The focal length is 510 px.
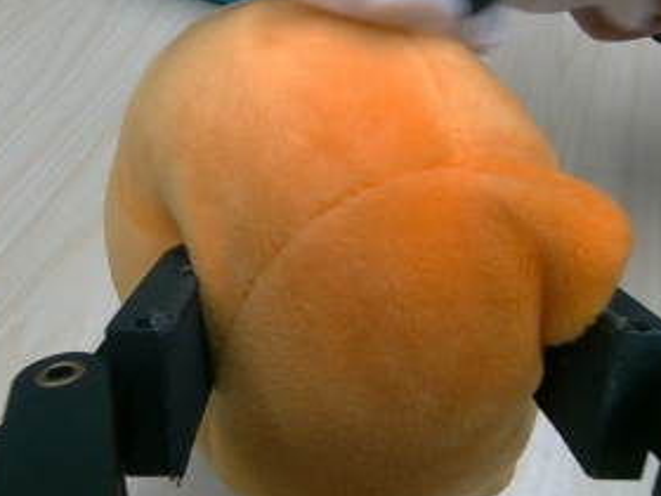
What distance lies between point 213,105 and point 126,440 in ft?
0.16

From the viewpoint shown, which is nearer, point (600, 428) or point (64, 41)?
point (600, 428)

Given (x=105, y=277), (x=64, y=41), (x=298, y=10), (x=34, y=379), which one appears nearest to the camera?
(x=34, y=379)

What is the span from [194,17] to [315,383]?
0.31m

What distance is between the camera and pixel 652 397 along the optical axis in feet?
0.24

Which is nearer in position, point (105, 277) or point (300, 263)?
point (300, 263)

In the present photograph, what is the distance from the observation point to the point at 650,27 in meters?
0.17

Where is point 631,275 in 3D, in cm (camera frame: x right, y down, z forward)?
(12.1, 1.1, 20.8)

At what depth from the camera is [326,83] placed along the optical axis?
7.6 centimetres

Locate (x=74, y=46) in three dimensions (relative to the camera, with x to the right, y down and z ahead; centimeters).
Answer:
(-15.9, -12.6, 31.1)

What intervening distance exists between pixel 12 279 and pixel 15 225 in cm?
3.1

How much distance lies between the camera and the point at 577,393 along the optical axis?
0.08 metres

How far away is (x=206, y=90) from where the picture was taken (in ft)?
0.26

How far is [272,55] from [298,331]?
42 millimetres

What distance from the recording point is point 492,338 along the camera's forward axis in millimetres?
73

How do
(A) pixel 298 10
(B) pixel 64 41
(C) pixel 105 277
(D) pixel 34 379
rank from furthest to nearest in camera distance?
(B) pixel 64 41, (C) pixel 105 277, (A) pixel 298 10, (D) pixel 34 379

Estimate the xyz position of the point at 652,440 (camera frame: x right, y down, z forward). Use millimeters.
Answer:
(46, 28, 75)

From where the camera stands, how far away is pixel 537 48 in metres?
0.29

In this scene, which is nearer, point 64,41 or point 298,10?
point 298,10

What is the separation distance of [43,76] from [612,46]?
0.33 meters

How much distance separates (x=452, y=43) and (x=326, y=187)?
3.3 cm

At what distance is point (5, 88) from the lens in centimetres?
29.1

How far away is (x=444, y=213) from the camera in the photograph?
0.07 m
